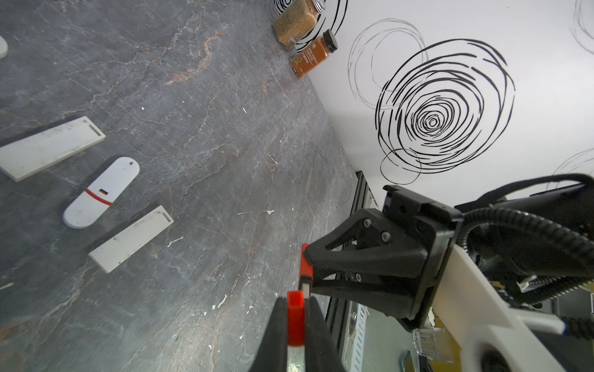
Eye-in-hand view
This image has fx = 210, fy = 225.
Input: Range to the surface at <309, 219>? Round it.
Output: ~38 centimeters.
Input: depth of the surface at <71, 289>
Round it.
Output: ~13 centimeters.
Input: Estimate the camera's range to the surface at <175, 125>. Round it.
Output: ~22 centimeters.
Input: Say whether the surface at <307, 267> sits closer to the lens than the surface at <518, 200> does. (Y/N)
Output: Y.
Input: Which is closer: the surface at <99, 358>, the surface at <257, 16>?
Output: The surface at <99, 358>.
